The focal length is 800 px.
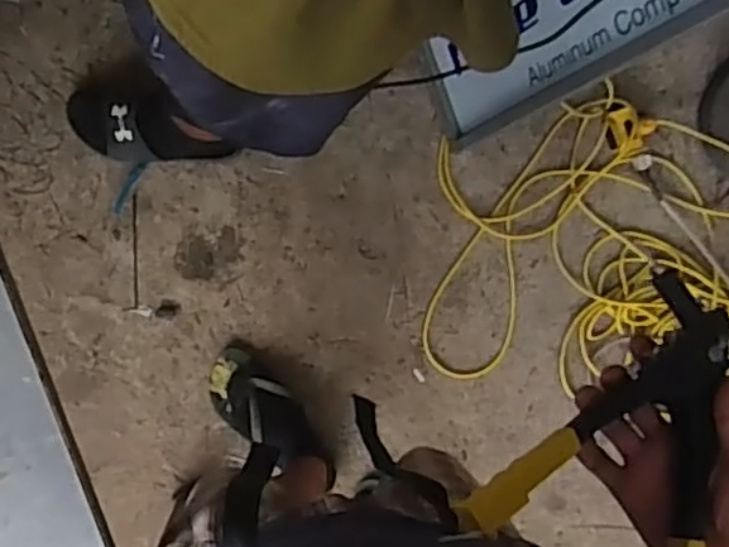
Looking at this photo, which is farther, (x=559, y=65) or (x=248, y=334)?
(x=248, y=334)

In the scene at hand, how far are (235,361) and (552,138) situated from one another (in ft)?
2.20

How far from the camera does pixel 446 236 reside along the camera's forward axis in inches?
54.83

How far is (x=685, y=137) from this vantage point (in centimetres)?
147.1

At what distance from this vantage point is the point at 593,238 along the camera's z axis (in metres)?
1.44

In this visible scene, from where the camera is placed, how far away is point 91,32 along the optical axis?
1333 millimetres

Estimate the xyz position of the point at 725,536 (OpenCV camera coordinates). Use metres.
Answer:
(0.230, 0.168, 0.519)

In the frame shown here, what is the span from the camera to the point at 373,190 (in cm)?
138.7

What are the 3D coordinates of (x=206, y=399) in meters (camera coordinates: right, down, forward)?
(-0.267, 0.213, 1.332)

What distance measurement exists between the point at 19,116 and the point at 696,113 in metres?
1.17

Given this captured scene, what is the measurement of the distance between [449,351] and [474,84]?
17.81 inches

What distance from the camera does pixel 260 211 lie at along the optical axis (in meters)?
1.36

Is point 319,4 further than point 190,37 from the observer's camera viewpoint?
No

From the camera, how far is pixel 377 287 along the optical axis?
1395 mm

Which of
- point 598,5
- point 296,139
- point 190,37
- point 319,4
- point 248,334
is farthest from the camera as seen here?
point 248,334

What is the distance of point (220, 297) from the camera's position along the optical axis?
53.17 inches

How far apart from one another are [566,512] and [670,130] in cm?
70.8

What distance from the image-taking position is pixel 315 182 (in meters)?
1.37

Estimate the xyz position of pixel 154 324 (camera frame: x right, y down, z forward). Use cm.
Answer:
(-35.6, 8.6, 133.9)

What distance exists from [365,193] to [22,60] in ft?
2.02

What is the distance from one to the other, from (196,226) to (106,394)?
320 mm

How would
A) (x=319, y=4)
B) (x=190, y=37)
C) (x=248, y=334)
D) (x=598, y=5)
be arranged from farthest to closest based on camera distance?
(x=248, y=334) > (x=598, y=5) > (x=190, y=37) > (x=319, y=4)

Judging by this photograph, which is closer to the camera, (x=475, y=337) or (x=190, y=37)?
(x=190, y=37)
